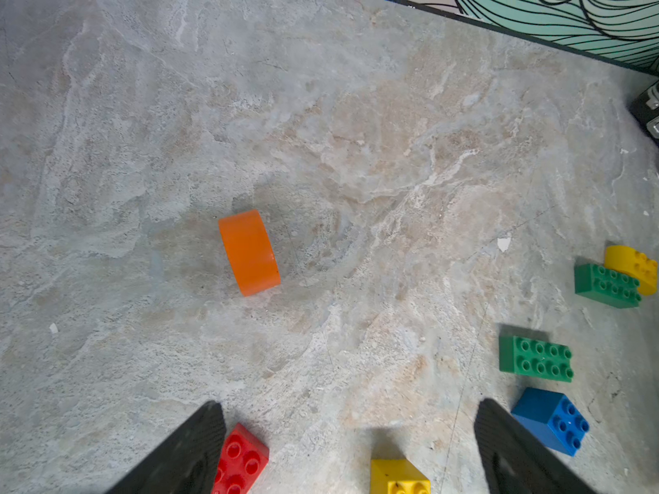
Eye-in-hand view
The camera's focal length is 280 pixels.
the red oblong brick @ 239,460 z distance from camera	19 cm
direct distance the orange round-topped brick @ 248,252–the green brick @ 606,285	36 cm
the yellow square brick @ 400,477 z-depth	19 cm
